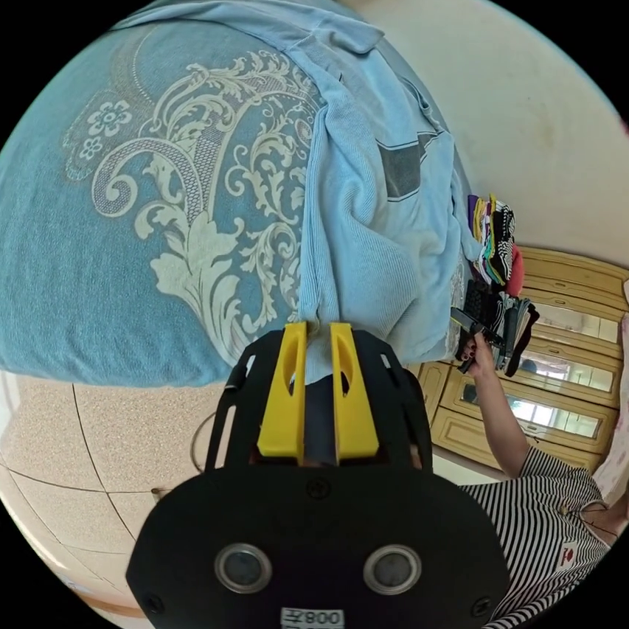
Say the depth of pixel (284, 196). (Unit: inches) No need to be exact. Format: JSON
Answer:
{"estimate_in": 7}
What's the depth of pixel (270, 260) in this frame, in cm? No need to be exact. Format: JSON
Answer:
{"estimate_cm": 17}
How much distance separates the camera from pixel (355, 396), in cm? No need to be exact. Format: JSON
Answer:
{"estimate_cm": 8}
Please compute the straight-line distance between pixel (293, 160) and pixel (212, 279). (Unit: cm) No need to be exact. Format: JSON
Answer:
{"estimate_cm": 14}
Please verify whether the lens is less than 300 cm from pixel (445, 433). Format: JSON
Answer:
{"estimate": true}
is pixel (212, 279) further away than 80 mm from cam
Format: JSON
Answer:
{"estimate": true}
